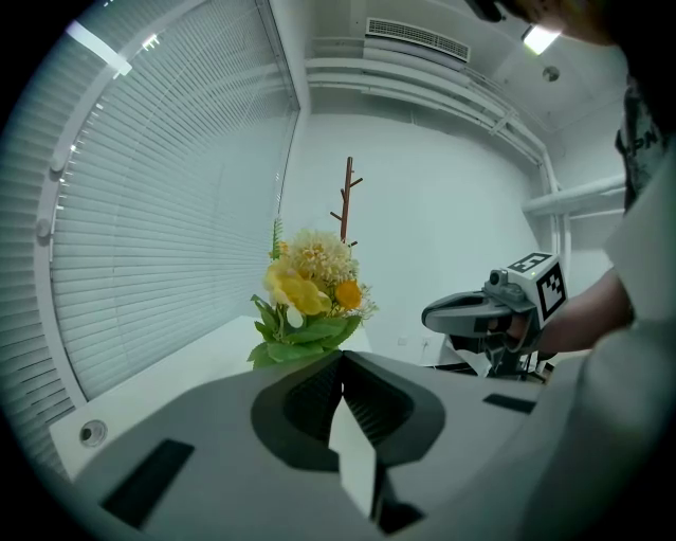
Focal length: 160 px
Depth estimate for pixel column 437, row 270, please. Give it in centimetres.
123.2 centimetres

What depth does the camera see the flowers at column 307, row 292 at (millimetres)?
114 millimetres

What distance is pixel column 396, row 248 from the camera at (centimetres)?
123.2 centimetres

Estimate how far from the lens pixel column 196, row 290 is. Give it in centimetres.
41.3 centimetres

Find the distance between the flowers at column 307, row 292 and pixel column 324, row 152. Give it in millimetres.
1508 millimetres

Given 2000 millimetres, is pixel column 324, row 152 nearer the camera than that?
yes

